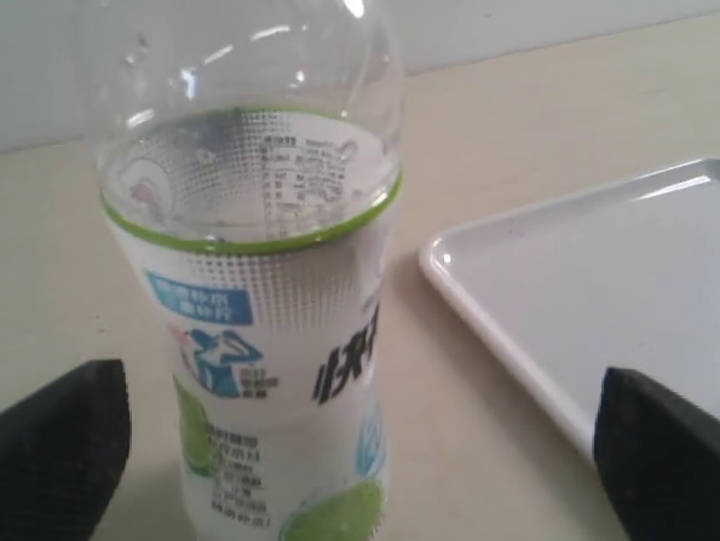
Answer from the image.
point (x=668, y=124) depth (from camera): 49 centimetres
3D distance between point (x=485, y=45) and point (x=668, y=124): 19 centimetres
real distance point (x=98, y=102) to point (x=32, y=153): 6 centimetres
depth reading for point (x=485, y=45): 58 centimetres
